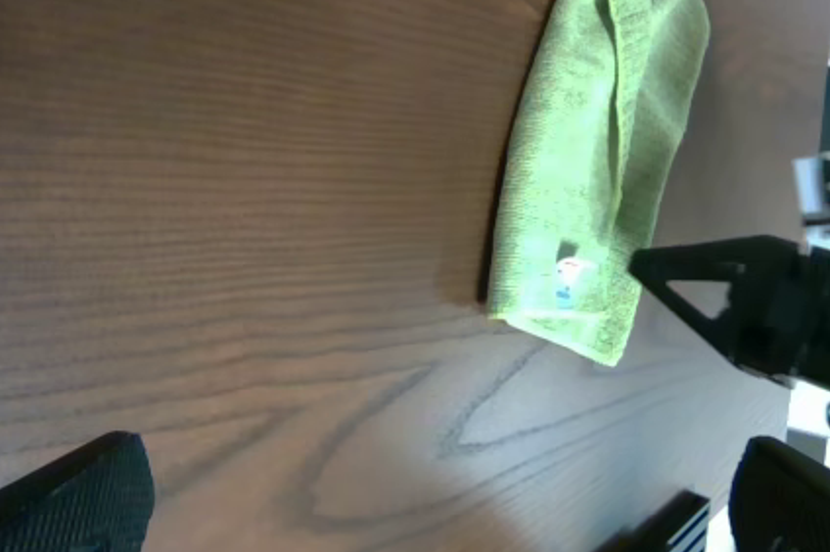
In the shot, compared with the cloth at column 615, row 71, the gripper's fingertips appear lower.
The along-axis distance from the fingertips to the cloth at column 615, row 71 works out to 32.4 cm.
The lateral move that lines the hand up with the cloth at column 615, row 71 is 11.0 cm to the right.
